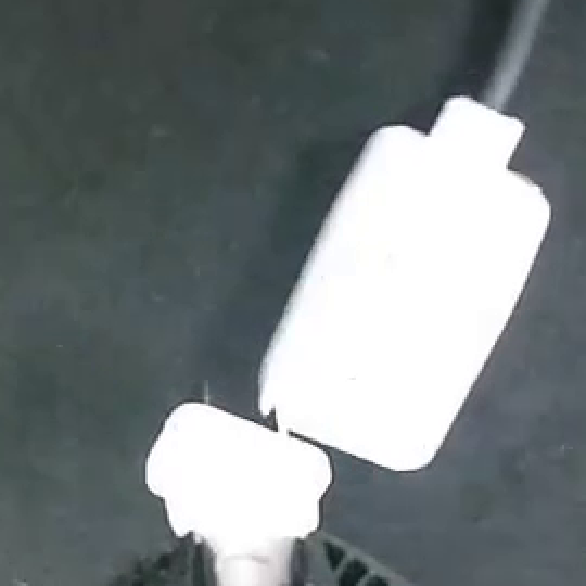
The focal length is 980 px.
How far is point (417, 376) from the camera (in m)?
0.153
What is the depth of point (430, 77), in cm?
15.4
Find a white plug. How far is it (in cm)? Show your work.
Position in the image: (424, 252)
Edges: (333, 446), (493, 109)
Size in pixels = √((493 - 333)² + (446 - 109)²) = 373 px
Real size ≈ 5.7 cm
Depth = focal length × real size / size in pixels = 980 × 5.7 / 373 = 15.0 cm
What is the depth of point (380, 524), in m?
0.194
